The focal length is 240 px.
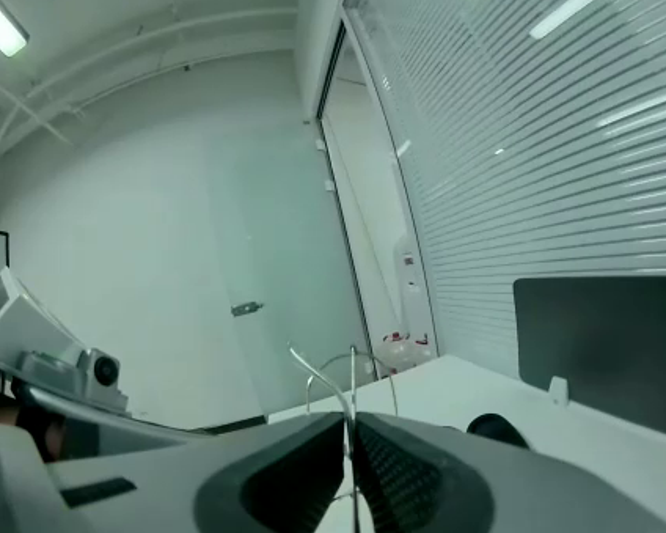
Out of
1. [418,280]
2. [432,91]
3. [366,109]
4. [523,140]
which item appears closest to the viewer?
[523,140]

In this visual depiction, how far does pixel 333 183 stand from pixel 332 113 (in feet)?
2.728

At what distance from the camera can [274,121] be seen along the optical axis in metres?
1.587

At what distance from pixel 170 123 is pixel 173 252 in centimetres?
101.8

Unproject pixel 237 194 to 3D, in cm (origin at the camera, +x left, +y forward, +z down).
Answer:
(60.8, 147.0, -47.1)

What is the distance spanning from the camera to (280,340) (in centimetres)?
138.0

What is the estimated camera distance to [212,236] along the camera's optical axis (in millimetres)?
1439

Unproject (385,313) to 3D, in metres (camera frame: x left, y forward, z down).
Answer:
(-0.391, 1.697, 0.348)

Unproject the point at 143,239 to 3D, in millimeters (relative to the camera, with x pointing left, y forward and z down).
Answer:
(1264, 1378, -212)

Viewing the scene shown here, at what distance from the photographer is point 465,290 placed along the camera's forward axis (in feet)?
1.782

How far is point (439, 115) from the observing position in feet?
1.707

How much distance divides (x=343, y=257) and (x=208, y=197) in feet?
3.159

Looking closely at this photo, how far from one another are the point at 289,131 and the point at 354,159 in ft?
1.810

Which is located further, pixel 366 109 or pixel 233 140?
pixel 366 109

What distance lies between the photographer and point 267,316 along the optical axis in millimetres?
1389

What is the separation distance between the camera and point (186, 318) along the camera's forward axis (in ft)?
4.448

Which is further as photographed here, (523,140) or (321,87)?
(321,87)

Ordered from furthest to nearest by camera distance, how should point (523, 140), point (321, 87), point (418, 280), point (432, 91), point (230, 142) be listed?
point (230, 142)
point (321, 87)
point (418, 280)
point (432, 91)
point (523, 140)

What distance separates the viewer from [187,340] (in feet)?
4.396

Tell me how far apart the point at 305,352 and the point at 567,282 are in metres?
1.349

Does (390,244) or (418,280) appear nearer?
(418,280)

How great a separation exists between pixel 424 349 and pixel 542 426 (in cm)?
123.8

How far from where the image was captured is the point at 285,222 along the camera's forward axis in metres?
1.481
